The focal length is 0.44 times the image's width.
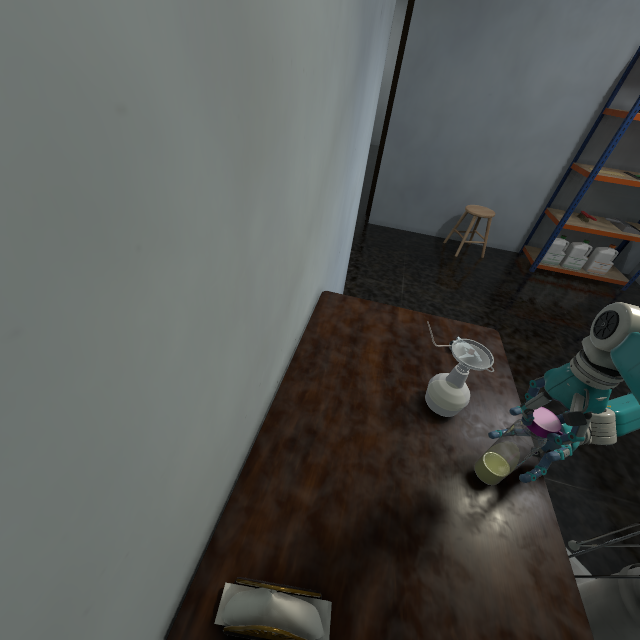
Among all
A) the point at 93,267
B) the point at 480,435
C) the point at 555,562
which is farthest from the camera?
the point at 480,435

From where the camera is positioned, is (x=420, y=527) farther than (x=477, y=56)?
No

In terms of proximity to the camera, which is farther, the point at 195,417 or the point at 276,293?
the point at 276,293

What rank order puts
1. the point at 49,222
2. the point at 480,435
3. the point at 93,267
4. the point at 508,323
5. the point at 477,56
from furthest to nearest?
the point at 477,56 > the point at 508,323 > the point at 480,435 > the point at 93,267 > the point at 49,222

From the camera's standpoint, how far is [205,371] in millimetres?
384

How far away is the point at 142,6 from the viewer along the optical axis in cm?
18.5

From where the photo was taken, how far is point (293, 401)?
784 mm

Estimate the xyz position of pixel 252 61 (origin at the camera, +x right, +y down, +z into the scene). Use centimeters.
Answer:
(-7.2, -27.4, 31.9)

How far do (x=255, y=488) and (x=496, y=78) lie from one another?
3.56 meters

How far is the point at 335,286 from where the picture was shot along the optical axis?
168.7 cm

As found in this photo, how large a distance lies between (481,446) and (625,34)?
3.50 meters

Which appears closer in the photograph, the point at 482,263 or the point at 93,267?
the point at 93,267

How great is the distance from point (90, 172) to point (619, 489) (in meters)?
2.24

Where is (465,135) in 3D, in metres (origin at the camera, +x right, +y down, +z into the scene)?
(1.406, -1.783, 2.908)

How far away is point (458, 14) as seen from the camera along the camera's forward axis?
243.8 cm

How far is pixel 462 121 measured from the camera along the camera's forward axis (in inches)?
112.17

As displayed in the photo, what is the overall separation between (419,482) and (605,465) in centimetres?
158.6

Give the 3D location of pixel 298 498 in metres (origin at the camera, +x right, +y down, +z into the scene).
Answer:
(-0.044, 0.363, 0.612)

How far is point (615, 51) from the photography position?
92.64 inches

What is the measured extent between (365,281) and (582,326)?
1.80 metres

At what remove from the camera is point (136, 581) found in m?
0.34

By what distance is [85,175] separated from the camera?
0.576ft

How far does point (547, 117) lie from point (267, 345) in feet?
11.48
